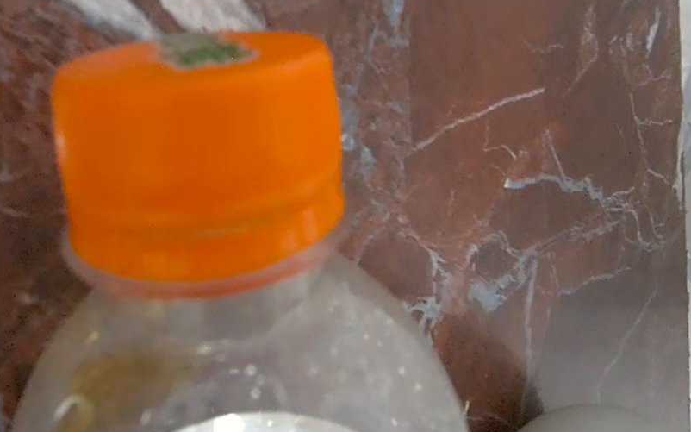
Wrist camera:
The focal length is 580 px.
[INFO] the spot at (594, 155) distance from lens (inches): 8.4
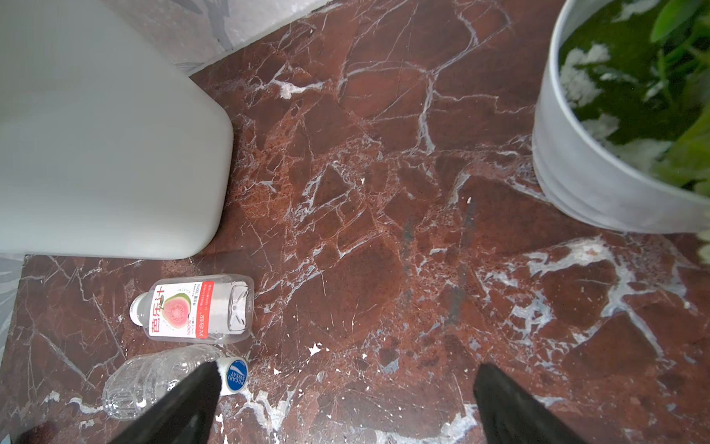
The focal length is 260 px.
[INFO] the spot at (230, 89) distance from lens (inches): 14.9
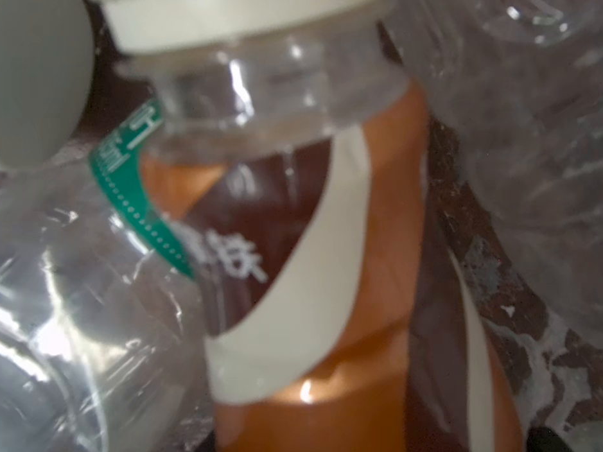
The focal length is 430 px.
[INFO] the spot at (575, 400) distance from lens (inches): 5.3
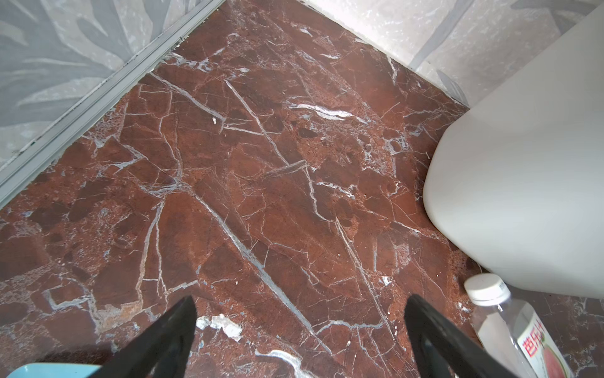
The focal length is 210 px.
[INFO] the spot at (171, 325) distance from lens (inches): 3.1
